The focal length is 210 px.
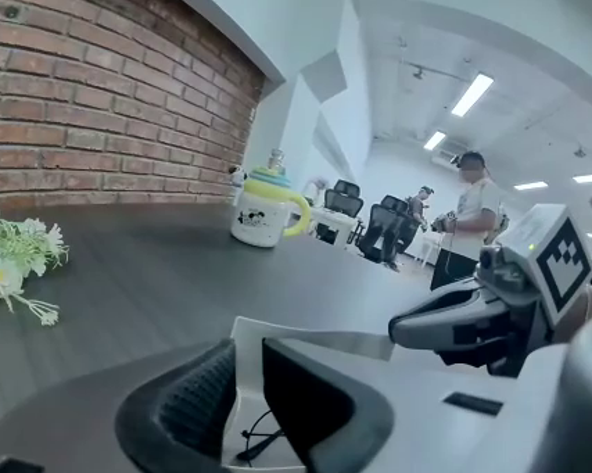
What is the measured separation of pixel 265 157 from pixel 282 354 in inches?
41.19

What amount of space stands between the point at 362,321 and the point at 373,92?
14.469ft

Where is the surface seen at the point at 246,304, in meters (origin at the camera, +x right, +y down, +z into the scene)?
(-0.059, 0.083, 0.242)

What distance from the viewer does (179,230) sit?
15.13 inches

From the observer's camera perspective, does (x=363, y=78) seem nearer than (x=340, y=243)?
No

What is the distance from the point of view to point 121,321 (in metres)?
0.14

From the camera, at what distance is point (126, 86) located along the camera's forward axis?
39.8 cm

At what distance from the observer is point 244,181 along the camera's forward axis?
0.44m

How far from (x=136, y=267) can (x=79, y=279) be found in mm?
75

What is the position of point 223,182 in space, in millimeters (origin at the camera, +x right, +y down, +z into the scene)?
(-349, -273, 977)

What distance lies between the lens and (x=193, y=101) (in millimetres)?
640

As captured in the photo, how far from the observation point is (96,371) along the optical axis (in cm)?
8.7

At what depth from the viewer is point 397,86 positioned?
3.09 metres

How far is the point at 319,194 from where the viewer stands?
2.22 metres

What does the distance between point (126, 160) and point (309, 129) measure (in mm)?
1055

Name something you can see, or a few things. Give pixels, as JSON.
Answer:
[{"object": "glasses", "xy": [261, 436]}]

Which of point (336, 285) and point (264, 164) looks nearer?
point (336, 285)

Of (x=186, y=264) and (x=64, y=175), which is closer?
(x=186, y=264)
